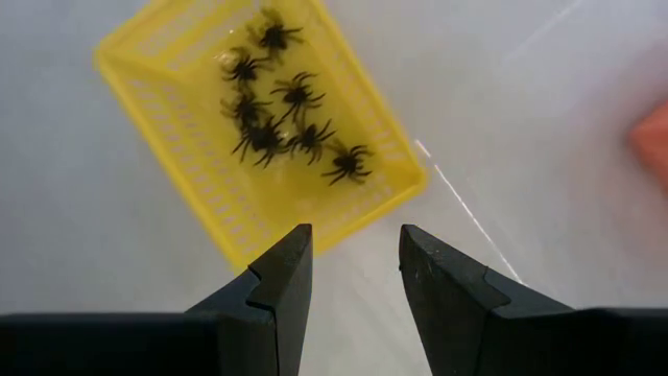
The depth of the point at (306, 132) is 22.2 cm.
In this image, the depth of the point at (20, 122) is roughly 23.6 cm.
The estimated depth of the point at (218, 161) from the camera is 21.8 cm.
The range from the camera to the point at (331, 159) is 22.3 cm.
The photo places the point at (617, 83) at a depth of 21.3 cm.
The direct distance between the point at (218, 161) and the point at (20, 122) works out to 15.1 cm.
